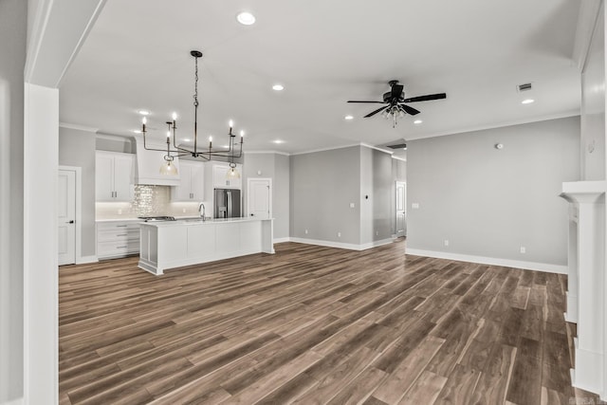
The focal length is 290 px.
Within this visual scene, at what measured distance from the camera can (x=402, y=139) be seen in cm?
738

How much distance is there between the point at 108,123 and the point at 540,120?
8.24m

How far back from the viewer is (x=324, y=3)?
2307 mm

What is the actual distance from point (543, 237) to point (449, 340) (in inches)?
161

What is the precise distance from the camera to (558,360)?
237 centimetres

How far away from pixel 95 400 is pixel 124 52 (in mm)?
3126

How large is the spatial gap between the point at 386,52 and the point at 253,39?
1364 mm

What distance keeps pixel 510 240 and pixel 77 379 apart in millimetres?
6708

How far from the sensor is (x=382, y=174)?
8836 millimetres

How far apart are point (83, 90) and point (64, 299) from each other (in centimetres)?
285

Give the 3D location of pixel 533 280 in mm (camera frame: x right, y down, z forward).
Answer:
(3761, 1272, 4773)

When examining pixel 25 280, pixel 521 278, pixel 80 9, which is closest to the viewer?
pixel 80 9

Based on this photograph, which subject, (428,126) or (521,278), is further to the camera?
(428,126)

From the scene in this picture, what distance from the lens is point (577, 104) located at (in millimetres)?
4691

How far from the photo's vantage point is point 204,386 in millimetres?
2018

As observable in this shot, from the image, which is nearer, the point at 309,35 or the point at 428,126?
the point at 309,35

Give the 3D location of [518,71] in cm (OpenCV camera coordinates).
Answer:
(256, -156, 348)

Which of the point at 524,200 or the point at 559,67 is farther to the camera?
the point at 524,200

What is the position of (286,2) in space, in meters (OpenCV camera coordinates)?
(-0.13, -1.57, 2.28)

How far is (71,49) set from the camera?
51.3 inches

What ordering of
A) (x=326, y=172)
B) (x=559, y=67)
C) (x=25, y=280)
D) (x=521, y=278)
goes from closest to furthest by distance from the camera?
(x=25, y=280) → (x=559, y=67) → (x=521, y=278) → (x=326, y=172)

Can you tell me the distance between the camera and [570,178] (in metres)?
5.13

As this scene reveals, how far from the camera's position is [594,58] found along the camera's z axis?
2.36 meters
